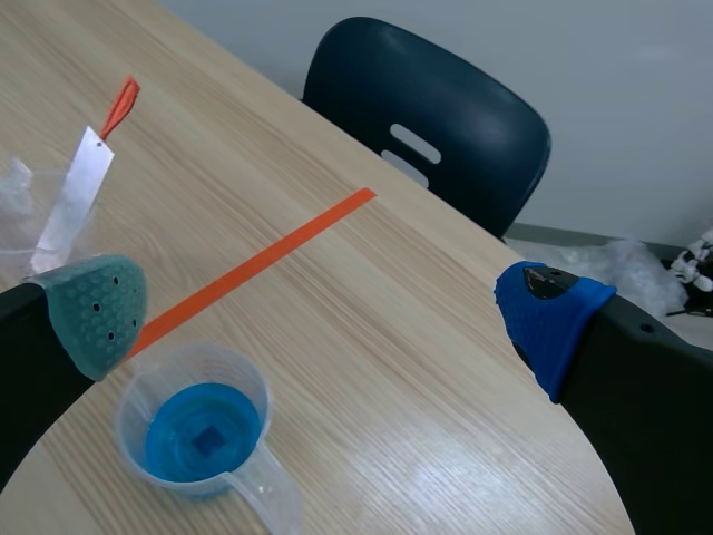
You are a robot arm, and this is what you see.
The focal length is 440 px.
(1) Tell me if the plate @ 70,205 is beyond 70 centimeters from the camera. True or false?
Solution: false
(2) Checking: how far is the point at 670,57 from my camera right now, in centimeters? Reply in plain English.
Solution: About 110.5 centimeters from the camera.
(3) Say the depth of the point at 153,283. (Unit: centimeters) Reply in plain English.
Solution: The depth is 42.8 centimeters.
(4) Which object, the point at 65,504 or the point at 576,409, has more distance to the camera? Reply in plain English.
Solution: The point at 65,504, by depth.
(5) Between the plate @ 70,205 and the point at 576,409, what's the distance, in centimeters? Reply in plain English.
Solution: About 41.9 centimeters, straight-line.
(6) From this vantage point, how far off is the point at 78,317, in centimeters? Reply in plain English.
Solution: Looks like 8.6 centimeters.
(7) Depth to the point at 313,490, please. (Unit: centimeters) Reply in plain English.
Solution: Close to 34.0 centimeters.
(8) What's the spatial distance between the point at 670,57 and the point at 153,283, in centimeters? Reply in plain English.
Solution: Best guess: 132.5 centimeters.
